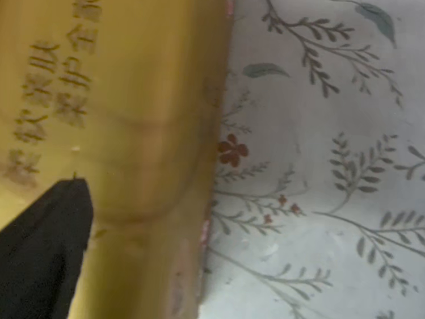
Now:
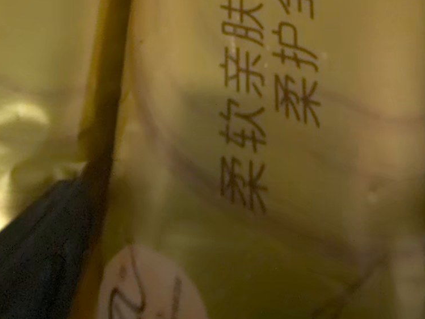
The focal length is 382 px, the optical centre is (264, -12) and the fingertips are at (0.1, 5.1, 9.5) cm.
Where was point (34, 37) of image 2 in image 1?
out of view
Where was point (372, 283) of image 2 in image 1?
[104, 240]
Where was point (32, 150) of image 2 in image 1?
out of view
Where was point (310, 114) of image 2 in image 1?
[78, 120]
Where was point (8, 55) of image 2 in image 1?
out of view
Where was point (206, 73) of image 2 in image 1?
[11, 91]
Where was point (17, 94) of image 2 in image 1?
out of view
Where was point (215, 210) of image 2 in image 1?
out of view
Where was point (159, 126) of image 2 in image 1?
out of view
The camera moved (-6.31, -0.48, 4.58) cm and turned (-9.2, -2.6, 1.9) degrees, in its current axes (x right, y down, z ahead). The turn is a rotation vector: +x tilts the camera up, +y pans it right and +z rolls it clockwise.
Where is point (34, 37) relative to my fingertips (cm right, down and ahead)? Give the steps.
In image 1: out of view, so can't triangulate
Depth by eye ~ 10.1 cm
Right of the camera = (x - centre x) * depth / focal length = (34 - 264) * 10.1 / 382 = -6.1 cm
Down from the camera = (y - centre y) * depth / focal length = (37 - (-12)) * 10.1 / 382 = 1.3 cm
From the fingertips = (right, down, depth) - fingertips = (-6.1, 1.3, 10.1) - (0.1, 5.1, 9.5) = (-6.2, -3.8, 0.6) cm
If I closed now, would that point be between the fingertips? no
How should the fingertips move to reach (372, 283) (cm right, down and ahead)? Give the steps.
In image 1: (104, 240)
Lens distortion: small
Corrected for the turn = (104, 240) rotated by (9.2, 2.6, -1.9) degrees = (143, 161)
Shift in x = 143 - 372 = -229 px
Pixels from centre = 143 - 264 = -121 px
Depth = (focal length * move right - pixels from centre * move ahead) / shift = (382 * (-6.31) - (-121) * 4.58) / (-229) = (-2410.42 - (-554.18)) / (-229) = -1856.24 / (-229) = 8.1 cm
Right of the camera ~ 2.3 cm
Down from the camera ~ 5.9 cm
From the fingertips = (right, down, depth) - fingertips = (2.3, 5.9, 8.1) - (0.1, 5.1, 9.5) = (2.2, 0.8, -1.4) cm
If I closed now, would that point be between the fingertips? maybe
